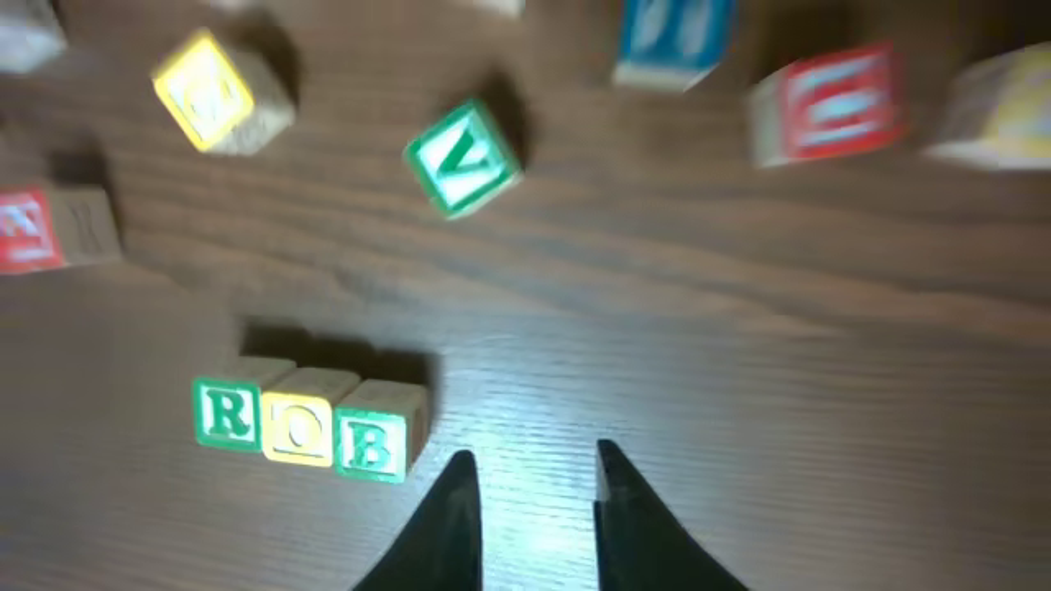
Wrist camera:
Q1. In this frame rotated by 180 degrees, is the yellow-faced wooden cube located at (301, 399) to the right or left of the green block located at (462, 158)?
A1. Right

Q2. Moving rightward in the image from the green block located at (462, 158), is the gripper heading toward or away from the red-lettered wooden cube located at (826, 114)?
A2. Toward

Q3. If the red-lettered wooden cube located at (826, 114) started tipping sideways toward the yellow-faced wooden cube located at (301, 399), which side of the red-lettered wooden cube located at (826, 114), left or right as the camera sees it, would need a brace?
A3. Left

